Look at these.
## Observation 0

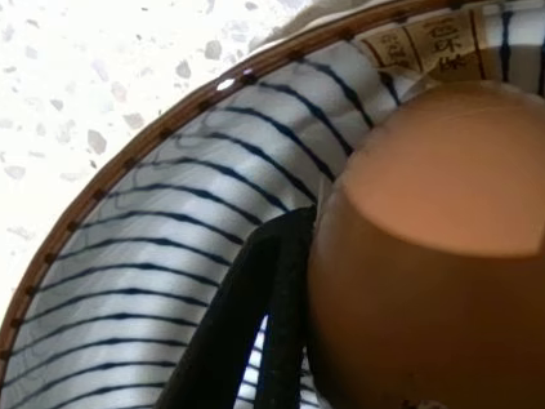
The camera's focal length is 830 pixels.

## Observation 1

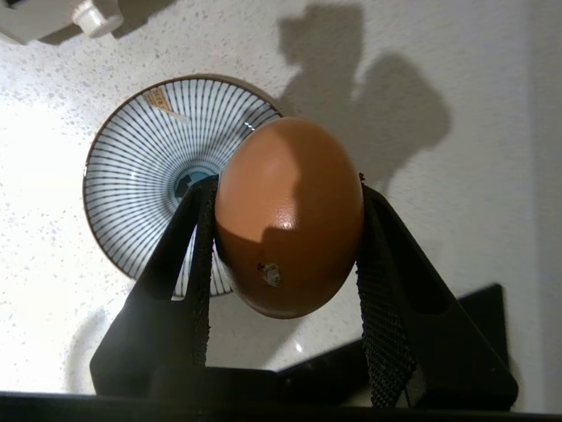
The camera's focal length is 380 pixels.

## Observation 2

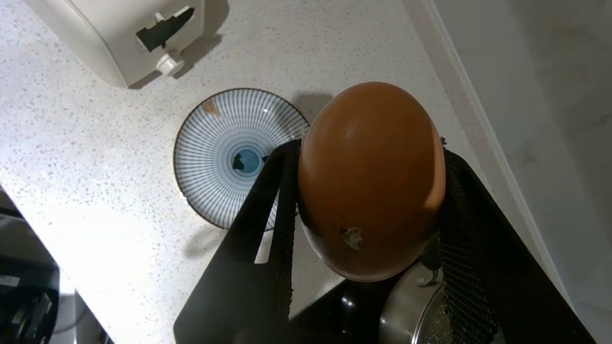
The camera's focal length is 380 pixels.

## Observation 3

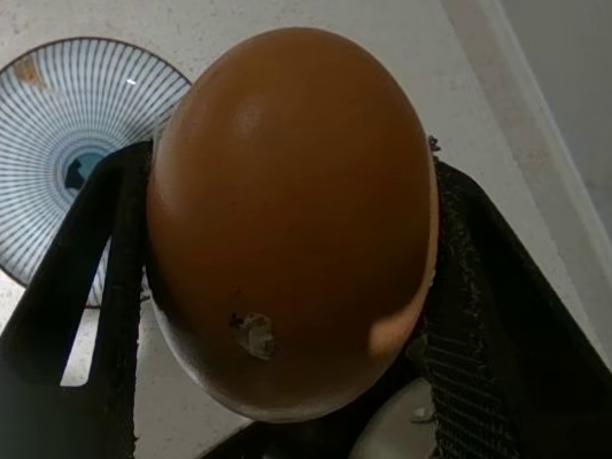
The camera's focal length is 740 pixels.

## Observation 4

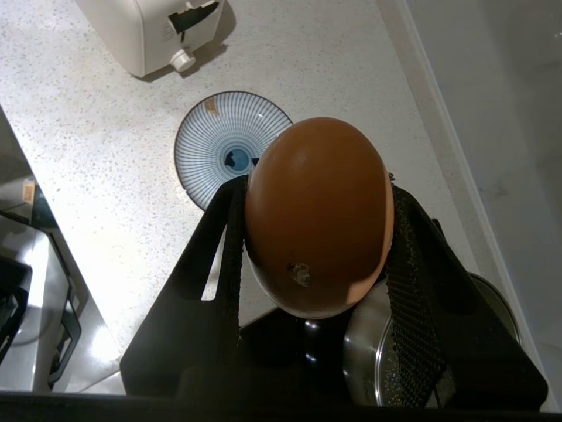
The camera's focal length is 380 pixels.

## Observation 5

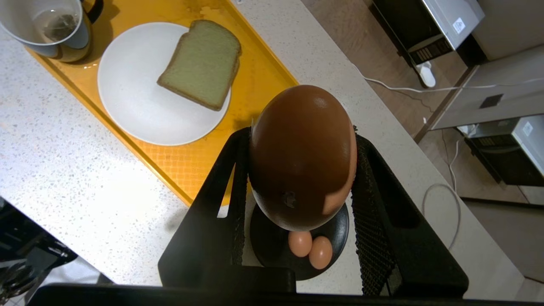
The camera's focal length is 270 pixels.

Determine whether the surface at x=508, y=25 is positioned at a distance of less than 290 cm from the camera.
Yes
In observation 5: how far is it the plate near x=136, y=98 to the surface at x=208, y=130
Looks like 12.2 cm.
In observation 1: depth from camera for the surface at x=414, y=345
Looks like 7.8 cm.
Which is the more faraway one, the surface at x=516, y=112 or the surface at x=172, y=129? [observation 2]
The surface at x=516, y=112 is further.
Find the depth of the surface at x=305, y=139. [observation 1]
The surface at x=305, y=139 sits about 10.8 cm away.
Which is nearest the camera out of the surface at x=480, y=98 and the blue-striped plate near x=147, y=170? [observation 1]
The closer one is the blue-striped plate near x=147, y=170.
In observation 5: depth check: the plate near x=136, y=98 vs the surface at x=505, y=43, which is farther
The surface at x=505, y=43.
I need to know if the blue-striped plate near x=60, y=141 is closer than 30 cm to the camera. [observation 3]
No
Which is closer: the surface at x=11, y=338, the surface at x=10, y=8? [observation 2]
The surface at x=10, y=8 is nearer the lens.
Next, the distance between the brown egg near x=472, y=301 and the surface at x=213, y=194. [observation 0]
6.1 cm or so.
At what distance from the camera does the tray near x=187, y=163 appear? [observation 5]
Depth: 45.6 cm.
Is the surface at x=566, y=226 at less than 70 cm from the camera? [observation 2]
Yes
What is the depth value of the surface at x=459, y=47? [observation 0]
It's 12.3 cm away.
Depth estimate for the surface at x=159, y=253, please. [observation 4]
Roughly 46.5 cm.
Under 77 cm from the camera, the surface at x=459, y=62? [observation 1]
Yes
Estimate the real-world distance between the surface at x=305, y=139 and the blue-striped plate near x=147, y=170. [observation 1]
Estimated: 20.3 cm.
